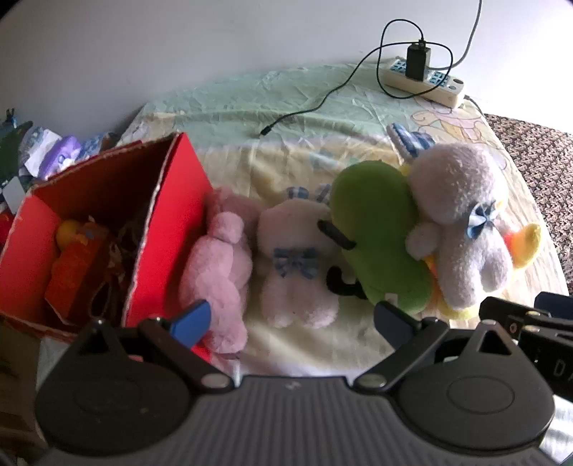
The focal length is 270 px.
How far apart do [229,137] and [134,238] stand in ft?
0.74

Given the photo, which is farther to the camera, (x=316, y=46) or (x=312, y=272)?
(x=316, y=46)

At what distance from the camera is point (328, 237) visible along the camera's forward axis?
222mm

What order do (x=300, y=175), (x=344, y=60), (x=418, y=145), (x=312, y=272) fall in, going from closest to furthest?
(x=418, y=145)
(x=312, y=272)
(x=300, y=175)
(x=344, y=60)

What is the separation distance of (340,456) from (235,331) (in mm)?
168

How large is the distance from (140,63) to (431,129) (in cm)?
66.4

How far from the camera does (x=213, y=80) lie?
0.55m

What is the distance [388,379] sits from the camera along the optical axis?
61mm

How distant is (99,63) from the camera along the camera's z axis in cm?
43.4

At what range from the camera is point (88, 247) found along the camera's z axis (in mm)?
267

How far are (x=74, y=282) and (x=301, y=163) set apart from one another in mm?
341

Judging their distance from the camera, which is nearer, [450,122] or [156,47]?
[450,122]

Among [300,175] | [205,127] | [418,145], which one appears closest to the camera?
[418,145]

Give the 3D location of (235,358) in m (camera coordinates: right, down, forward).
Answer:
(-0.056, 0.110, 0.226)

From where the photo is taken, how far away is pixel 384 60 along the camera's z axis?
0.50 m

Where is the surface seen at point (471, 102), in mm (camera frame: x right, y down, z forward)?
(352, -273, 401)

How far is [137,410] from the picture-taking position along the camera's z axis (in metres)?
0.04

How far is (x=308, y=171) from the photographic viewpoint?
1.117ft

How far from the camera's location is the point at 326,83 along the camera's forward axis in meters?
0.47

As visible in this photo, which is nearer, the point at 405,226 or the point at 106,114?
the point at 405,226

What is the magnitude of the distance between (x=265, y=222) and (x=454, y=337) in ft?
0.60

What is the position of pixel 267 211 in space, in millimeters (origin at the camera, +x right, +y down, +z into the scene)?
(-26, -24, 237)

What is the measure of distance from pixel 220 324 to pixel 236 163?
0.25 metres
